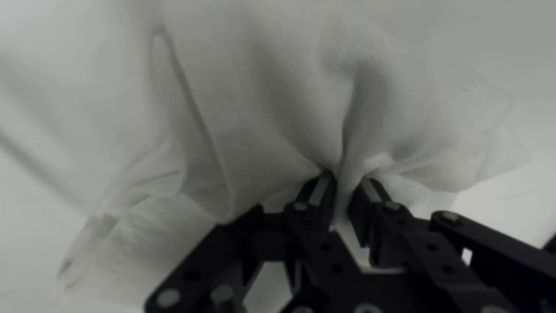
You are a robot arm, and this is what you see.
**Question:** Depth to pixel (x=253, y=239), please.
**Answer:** Approximately 11.8 centimeters.

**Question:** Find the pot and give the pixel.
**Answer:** I'd need a view that shows the pot, and this one doesn't.

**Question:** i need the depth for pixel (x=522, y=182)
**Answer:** Approximately 19.2 centimeters.

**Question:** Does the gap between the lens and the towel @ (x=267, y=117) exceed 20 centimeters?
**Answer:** No.

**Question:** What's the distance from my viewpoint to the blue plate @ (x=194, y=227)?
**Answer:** This photo doesn't show any blue plate.

